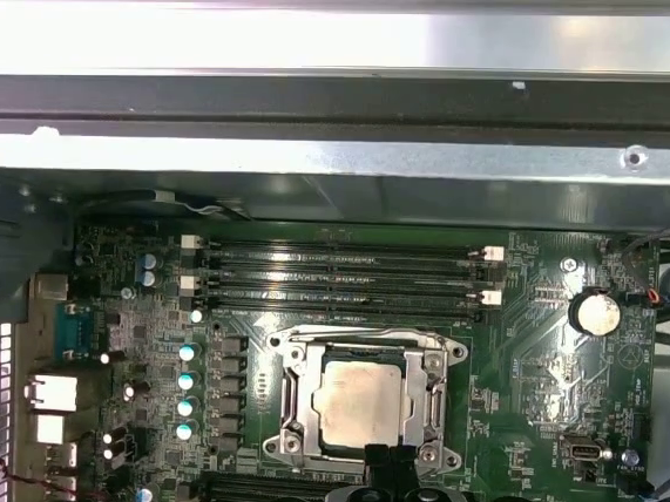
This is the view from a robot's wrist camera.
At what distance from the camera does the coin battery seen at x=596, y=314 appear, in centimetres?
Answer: approx. 22.4 cm
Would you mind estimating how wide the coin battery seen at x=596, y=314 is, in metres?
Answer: approx. 0.025 m
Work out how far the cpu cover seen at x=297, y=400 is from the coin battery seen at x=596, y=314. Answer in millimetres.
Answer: approx. 153 mm
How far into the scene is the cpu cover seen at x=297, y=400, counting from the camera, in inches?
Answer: approx. 9.4 in
